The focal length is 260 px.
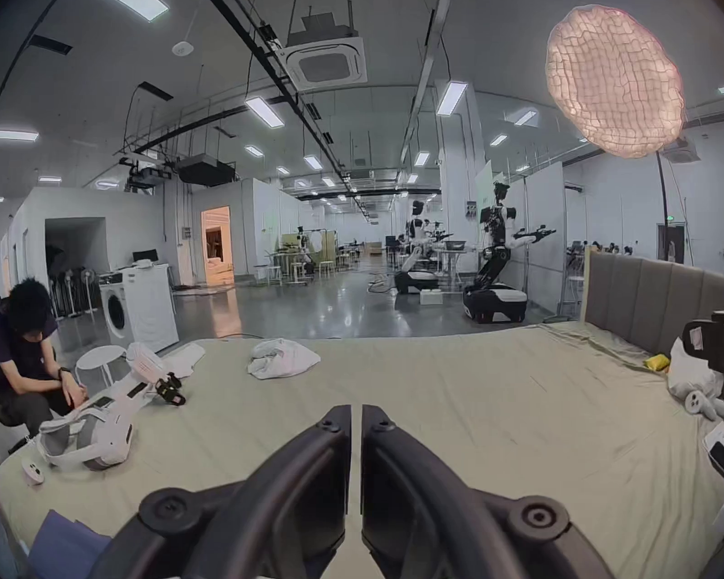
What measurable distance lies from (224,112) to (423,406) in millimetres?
5588

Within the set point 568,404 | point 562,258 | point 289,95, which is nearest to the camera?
point 568,404

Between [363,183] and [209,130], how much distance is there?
4.684 meters

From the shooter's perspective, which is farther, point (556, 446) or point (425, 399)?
point (425, 399)

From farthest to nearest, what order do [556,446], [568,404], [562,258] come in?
[562,258] → [568,404] → [556,446]

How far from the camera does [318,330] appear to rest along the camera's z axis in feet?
9.006

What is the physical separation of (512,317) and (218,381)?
2702mm

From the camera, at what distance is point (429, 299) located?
137.37 inches

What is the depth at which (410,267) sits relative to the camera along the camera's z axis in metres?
4.209

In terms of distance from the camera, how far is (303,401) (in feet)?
1.979

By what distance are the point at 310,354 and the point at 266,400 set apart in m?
0.275

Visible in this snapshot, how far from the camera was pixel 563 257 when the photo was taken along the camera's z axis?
2.225 m

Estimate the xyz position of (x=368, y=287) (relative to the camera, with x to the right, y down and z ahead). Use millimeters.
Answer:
(119, -41, 4980)

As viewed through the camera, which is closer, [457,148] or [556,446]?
[556,446]

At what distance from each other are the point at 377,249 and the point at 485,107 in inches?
197.64

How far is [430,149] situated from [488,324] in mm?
5688

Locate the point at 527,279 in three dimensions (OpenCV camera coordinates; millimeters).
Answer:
(2328, -157, 3148)

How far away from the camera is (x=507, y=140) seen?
5.957 m

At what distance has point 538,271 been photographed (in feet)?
9.295

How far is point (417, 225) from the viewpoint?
399.7 cm

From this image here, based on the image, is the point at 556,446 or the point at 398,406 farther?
the point at 398,406

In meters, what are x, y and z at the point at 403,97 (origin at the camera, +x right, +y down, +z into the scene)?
(1.037, -4.846, 5.286)

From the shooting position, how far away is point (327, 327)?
111.70 inches
